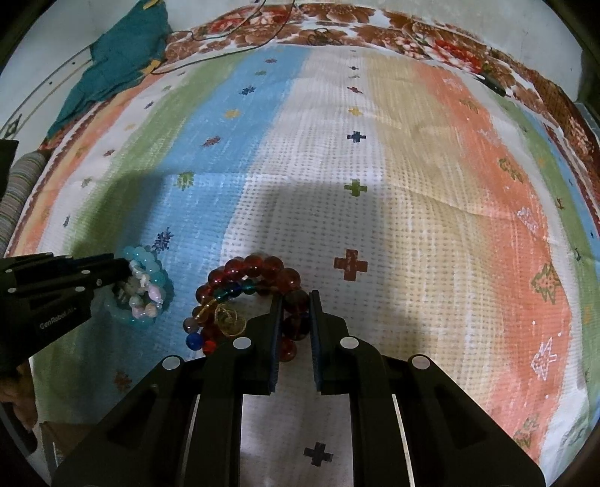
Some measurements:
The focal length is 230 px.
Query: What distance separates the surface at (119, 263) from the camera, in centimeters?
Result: 12.7 cm
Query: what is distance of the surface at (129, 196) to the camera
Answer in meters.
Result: 0.183 m
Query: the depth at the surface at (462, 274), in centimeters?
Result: 12.5 cm
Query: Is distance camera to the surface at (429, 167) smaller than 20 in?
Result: yes
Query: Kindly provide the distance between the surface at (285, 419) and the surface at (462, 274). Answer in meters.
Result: 0.140 m
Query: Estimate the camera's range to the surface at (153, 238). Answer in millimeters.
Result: 158 mm
